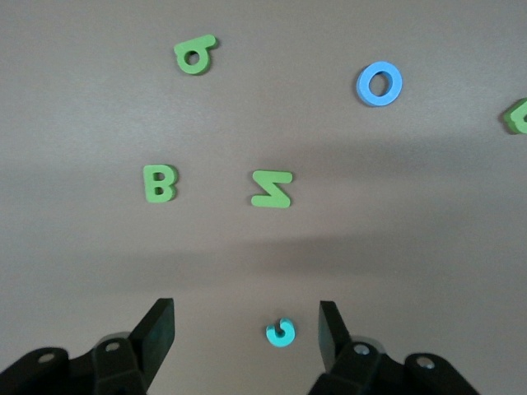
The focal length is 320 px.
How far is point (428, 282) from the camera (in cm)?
28.1
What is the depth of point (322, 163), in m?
0.262
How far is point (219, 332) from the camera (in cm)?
29.1
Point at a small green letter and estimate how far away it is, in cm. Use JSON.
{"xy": [160, 189], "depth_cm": 26.8}
